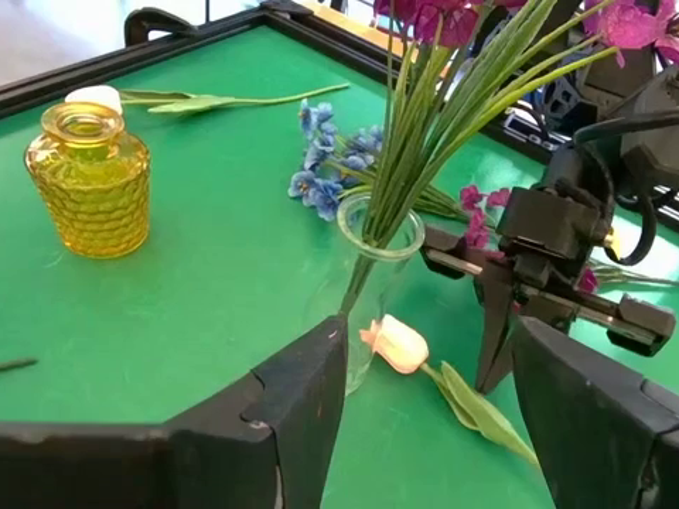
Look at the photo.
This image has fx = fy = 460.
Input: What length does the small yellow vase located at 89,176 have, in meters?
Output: 0.112 m end to end.
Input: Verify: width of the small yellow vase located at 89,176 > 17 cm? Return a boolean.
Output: false
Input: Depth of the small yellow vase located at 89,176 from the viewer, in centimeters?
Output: Looks like 29.6 cm.
